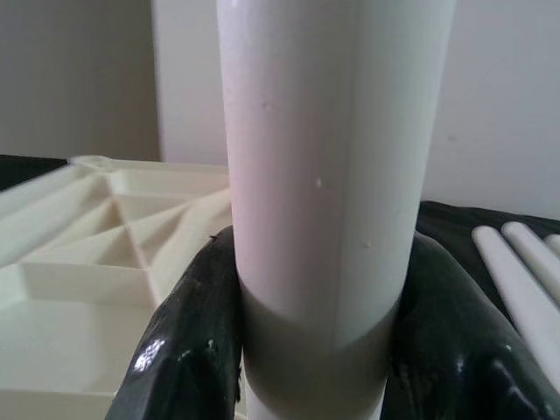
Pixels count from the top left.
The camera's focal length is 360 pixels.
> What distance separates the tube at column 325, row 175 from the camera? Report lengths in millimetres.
54 millimetres
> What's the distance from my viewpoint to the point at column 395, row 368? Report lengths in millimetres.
67 millimetres
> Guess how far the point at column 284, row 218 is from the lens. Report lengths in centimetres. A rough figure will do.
6 centimetres
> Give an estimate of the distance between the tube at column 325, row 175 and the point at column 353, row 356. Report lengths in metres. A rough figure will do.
0.04 metres
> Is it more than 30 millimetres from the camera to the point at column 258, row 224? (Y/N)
Y
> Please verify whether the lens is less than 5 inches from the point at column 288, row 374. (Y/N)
Y
